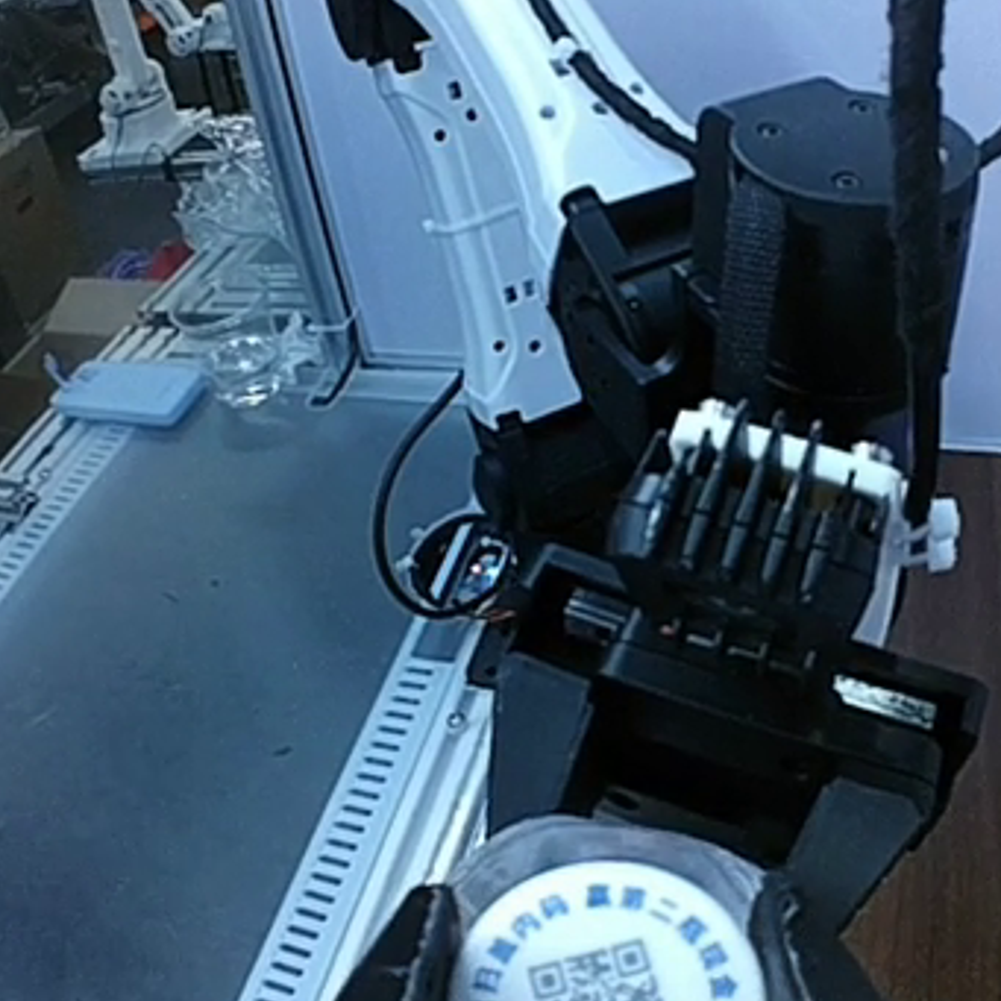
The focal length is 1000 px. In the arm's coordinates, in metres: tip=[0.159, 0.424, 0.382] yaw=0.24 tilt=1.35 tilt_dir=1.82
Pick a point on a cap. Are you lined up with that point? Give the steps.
Cap: pixel (606, 984)
Spot straight below the gripper: (606, 938)
Gap right in the picture ≈ 0.001 m
Gap up in the picture ≈ -0.010 m
Picture right, in the arm's axes = (cos(yaw), sin(yaw)) = (cos(0.24), sin(0.24)) = (0.971, 0.238)
Picture up, in the arm's axes = (-sin(yaw), cos(yaw)) = (-0.238, 0.971)
Move = gap right × picture right + gap up × picture up = 0.001 × (0.971, 0.238) + (-0.010) × (-0.238, 0.971) = (0.003, -0.009) m
Target = tip + move = (0.159, 0.424) + (0.003, -0.009) = (0.162, 0.415) m
Length of the move = √(0.003² + (-0.009)²) = 0.009 m
Lined up (within 0.02 m)? 0.009 < 0.02, so yes
